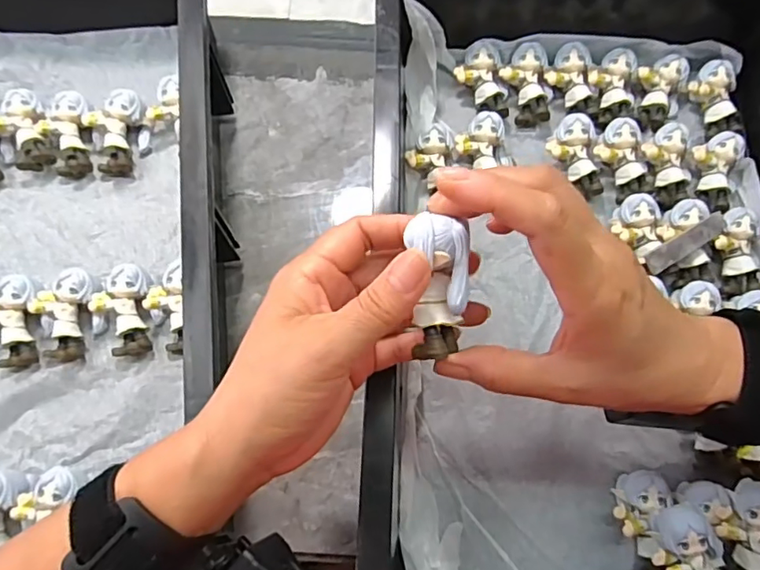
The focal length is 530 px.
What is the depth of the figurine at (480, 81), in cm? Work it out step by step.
Opposite edges: (480, 43), (480, 111)
Actual size ~ 5.1 cm
Apparent size = 111 - 43 = 68 px
Depth = focal length * actual size / apparent size = 530 * 5.1 / 68 = 39.8 cm
